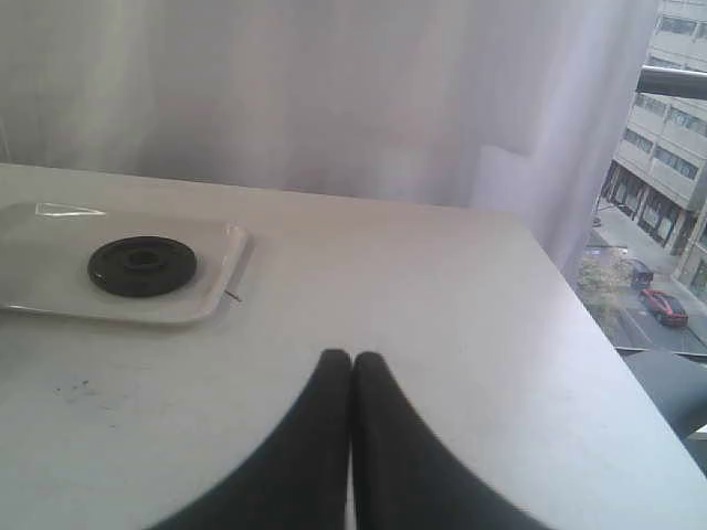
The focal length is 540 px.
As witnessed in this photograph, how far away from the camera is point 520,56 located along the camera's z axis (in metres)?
0.66

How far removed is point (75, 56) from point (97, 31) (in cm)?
4.7

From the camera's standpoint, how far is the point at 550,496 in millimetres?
313

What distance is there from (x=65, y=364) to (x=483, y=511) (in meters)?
0.41

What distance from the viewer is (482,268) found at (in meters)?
0.55

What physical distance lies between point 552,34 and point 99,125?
585 mm

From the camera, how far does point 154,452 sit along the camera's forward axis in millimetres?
331

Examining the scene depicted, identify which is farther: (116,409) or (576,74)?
(576,74)

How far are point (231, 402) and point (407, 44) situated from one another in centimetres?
47.5

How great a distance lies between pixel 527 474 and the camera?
32.6 cm

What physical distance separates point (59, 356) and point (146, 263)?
0.12 m

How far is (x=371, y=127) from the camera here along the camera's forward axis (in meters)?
0.71

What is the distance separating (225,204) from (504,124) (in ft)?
1.19

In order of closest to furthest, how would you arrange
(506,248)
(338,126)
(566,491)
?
(566,491), (506,248), (338,126)

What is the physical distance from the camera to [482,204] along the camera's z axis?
2.450 feet

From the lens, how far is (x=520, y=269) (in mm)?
548

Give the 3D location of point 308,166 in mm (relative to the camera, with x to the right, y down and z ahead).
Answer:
(-58, -103, 738)

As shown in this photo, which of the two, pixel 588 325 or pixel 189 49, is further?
pixel 189 49

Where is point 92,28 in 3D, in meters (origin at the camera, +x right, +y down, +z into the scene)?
(-0.318, -0.262, 0.675)

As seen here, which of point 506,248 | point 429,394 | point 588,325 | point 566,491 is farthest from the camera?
point 506,248

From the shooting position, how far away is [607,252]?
2080 mm

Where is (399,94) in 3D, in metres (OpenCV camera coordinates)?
(0.060, -0.185, 0.686)
